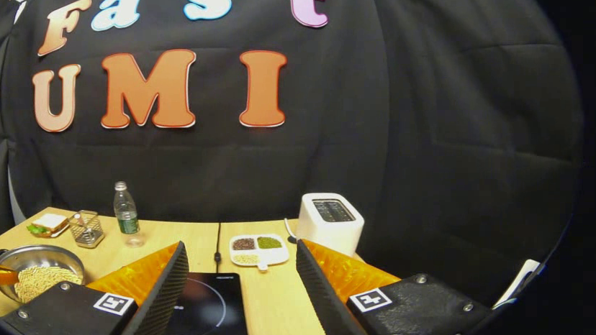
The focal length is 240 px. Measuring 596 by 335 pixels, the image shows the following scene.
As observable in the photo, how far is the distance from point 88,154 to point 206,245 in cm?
56.8

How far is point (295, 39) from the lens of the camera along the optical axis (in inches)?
27.88

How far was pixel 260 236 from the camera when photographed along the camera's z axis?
629 mm

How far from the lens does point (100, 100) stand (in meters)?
0.53

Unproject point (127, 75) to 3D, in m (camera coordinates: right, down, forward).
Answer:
(-0.553, -0.347, 0.543)

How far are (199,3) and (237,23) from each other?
6.94 inches

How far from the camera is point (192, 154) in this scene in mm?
693

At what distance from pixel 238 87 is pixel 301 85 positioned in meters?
0.22

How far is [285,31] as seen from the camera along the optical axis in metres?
0.69

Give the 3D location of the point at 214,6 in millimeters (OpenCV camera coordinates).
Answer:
(-256, -651, 580)

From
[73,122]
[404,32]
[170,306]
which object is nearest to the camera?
[170,306]

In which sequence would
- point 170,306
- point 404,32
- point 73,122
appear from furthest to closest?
point 404,32 → point 73,122 → point 170,306

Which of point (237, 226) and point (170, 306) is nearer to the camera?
point (170, 306)

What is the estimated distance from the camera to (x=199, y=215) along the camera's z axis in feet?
2.47

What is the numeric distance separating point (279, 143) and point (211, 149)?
0.765 feet

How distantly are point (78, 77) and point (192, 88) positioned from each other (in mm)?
461

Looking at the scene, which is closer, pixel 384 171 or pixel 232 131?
pixel 232 131

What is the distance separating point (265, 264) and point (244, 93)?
586 mm

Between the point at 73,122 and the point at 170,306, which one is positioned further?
the point at 73,122

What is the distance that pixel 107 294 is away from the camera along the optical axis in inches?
2.24

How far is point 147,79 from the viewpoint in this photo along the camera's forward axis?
57.5cm

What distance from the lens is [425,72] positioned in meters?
0.72

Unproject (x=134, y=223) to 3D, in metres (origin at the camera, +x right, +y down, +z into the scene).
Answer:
(-0.417, 0.188, 0.481)
